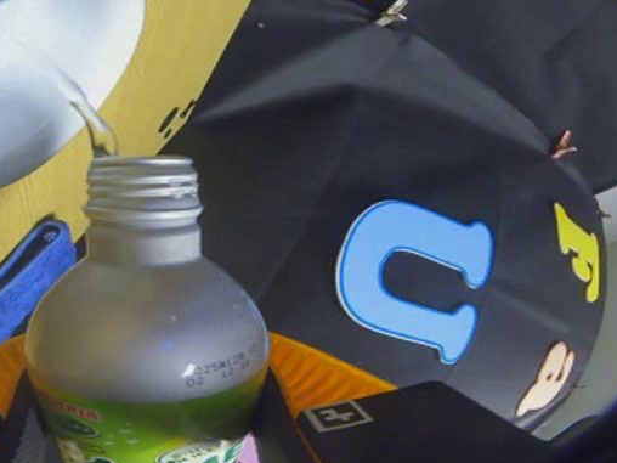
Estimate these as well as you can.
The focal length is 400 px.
Q1. What's the depth to the green label at (149, 445)? [centimeters]
A1. 7.6

Q2. Is it the surface at (367, 299) or the surface at (368, 384) that's closer to the camera?
A2. surface at (368, 384)

Q3. So how far away from us is the surface at (414, 32) in this picture? [centimeters]
A3. 65.5

Q4. From where this photo was taken, how far away is the surface at (419, 12)? [centimeters]
A4. 65.6

